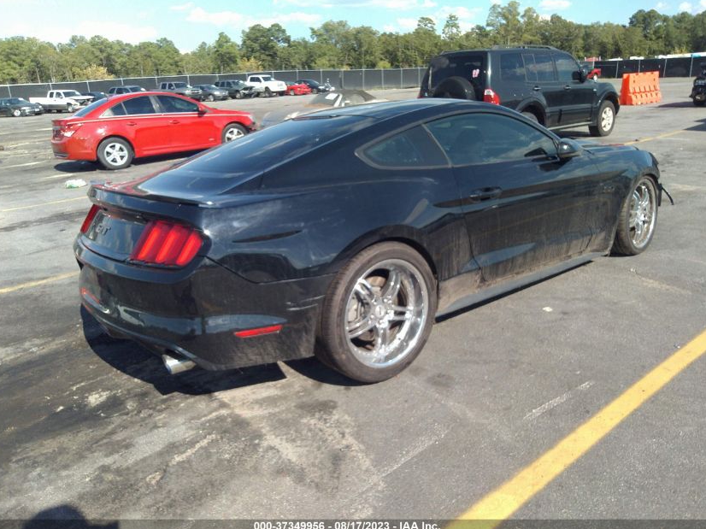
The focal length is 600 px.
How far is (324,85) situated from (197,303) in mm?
53366

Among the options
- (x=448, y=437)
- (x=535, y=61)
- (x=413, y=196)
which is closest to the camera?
(x=448, y=437)

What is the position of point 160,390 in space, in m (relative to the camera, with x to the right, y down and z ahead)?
(-1.14, 0.75, 3.56)

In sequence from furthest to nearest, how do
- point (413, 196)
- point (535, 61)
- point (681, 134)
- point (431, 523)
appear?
1. point (681, 134)
2. point (535, 61)
3. point (413, 196)
4. point (431, 523)

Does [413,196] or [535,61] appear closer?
[413,196]

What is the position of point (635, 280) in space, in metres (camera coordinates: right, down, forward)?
(2.32, 0.13, 4.93)

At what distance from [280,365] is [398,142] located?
5.19 ft

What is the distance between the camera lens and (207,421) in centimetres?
320

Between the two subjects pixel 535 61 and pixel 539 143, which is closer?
pixel 539 143

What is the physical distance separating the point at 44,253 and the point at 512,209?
17.1ft

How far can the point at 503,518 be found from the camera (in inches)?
95.6

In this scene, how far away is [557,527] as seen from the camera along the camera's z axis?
2.36 meters

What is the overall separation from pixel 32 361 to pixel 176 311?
173 centimetres

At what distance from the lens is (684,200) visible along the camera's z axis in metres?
7.66

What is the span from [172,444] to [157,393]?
1.92ft

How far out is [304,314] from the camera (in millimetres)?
3125

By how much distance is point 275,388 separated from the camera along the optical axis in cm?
352

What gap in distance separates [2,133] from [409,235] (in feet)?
92.8

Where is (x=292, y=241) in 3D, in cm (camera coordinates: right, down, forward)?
(-31, -12, 305)

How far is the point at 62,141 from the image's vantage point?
12.6 m

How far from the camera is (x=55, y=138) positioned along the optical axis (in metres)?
12.9

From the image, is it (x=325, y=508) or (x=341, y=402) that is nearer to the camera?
(x=325, y=508)

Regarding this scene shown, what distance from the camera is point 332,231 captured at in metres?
3.14
